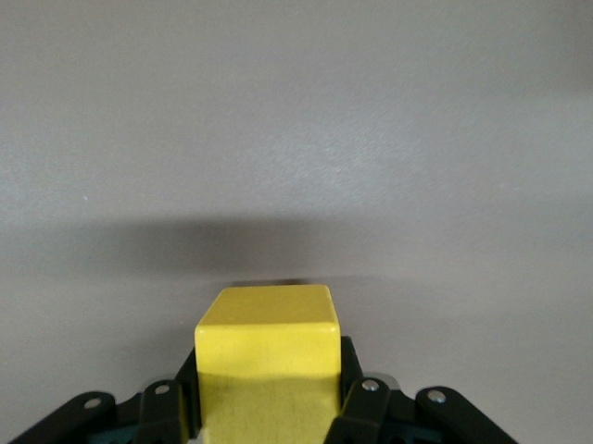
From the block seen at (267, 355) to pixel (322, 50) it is 0.152 meters.
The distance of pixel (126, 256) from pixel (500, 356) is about 0.215 meters.
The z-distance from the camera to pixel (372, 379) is 0.116 meters.
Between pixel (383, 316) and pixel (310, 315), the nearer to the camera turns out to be pixel (310, 315).
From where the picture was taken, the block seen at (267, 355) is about 0.126 meters away.
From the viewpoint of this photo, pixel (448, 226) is 0.196 meters away.
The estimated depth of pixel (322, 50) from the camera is 0.187 meters.
